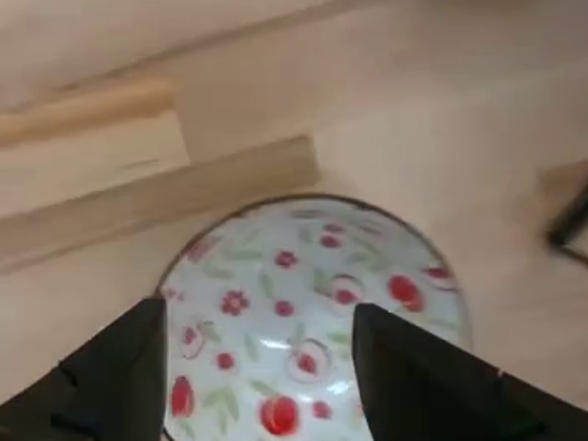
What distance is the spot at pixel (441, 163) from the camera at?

25.6cm.

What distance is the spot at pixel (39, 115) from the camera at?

22.7cm.

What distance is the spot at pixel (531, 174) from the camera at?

26.4cm.

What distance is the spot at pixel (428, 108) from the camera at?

25.1cm.

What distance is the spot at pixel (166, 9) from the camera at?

22.8cm.

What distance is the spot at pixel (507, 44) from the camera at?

25.1cm.

